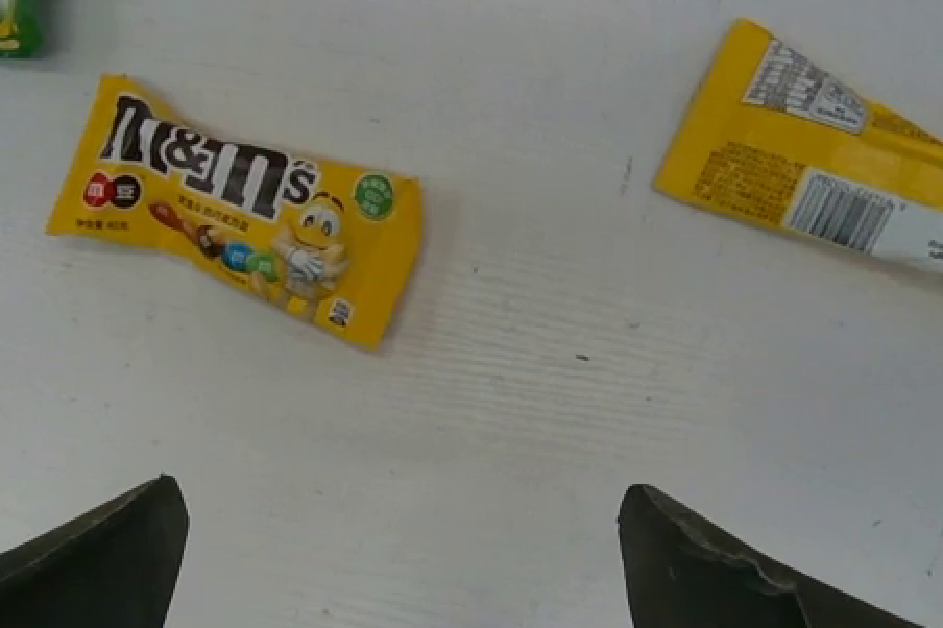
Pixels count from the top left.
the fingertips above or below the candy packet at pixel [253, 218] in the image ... Below
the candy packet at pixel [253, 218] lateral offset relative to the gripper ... Left by 6.0 centimeters
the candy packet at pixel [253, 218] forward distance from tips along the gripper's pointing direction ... 15.7 centimeters
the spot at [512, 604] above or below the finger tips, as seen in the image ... Below
